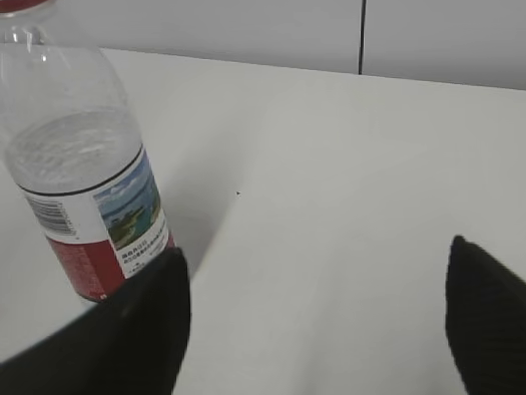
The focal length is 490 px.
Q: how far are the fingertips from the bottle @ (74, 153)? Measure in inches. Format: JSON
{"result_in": 7}

